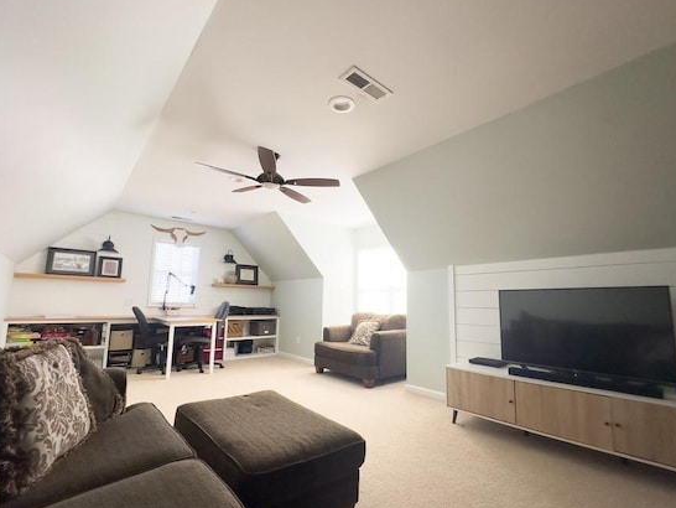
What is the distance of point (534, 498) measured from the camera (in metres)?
1.69

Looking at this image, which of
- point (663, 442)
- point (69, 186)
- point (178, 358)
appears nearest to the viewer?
point (663, 442)

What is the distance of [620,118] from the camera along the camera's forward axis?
1.89 metres

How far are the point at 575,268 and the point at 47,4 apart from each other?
356 centimetres

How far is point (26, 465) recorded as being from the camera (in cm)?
105

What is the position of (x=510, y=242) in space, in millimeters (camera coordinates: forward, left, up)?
(2943, -1654, 108)

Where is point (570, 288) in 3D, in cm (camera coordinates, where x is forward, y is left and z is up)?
(260, -198, -29)

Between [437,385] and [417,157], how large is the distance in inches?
98.4

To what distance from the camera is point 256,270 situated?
657cm

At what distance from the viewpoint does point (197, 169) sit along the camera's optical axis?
3516mm

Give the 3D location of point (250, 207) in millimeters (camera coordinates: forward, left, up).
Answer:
(4794, 1294, 686)

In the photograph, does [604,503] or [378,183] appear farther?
[378,183]

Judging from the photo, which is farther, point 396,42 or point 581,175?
point 581,175

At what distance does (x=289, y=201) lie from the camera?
176 inches

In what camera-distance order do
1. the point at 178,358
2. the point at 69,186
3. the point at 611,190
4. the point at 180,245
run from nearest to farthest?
the point at 611,190
the point at 69,186
the point at 178,358
the point at 180,245

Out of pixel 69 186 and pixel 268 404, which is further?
pixel 69 186

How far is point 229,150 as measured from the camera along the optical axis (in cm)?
303

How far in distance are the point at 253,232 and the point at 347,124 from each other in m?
3.79

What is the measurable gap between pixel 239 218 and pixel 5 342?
325 centimetres

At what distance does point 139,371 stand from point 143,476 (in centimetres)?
442

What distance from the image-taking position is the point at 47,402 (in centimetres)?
121

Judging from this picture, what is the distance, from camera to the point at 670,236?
2181mm

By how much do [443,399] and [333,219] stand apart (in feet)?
10.4
